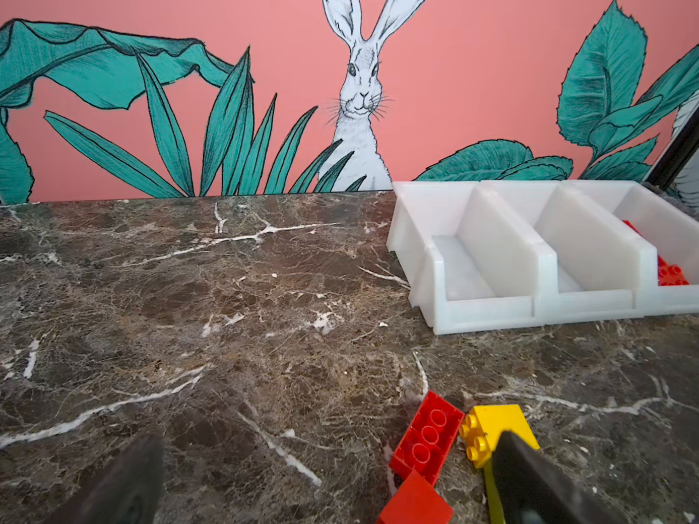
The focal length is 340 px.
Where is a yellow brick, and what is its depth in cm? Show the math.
Position in the image: (487, 421)
Edges: (465, 441), (526, 421)
Apparent span = √((526 - 465)² + (441 - 421)²) = 64 px
Real span ≈ 4.8 cm
Depth = focal length · real span / apparent span = 340 · 4.8 / 64 = 25.5 cm
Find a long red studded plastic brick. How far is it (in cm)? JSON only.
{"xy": [423, 448], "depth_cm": 24.7}
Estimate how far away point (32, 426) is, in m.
0.26
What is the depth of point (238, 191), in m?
0.55
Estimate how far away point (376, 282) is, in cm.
40.5
